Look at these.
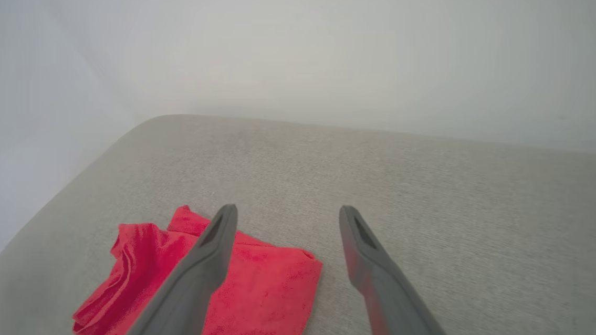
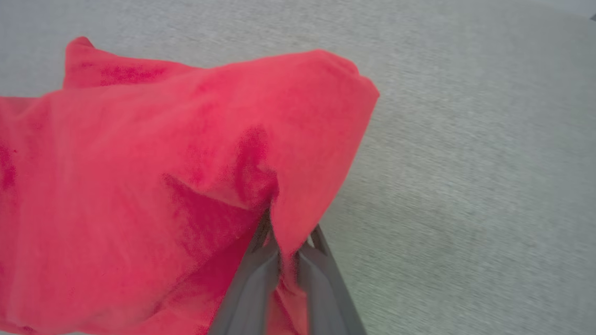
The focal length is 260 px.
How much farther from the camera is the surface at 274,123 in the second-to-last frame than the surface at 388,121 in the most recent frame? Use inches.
12.1
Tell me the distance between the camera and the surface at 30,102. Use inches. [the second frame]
6.2
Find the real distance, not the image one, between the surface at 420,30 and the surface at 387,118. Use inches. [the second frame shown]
3.3
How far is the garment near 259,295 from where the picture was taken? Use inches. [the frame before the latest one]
8.3
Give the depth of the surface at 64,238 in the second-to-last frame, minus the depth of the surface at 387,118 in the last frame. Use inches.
8.8
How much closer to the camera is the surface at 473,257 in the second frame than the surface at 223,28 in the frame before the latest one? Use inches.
15.3
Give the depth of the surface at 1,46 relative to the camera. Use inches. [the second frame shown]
7.7
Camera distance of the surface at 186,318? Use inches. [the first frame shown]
2.5
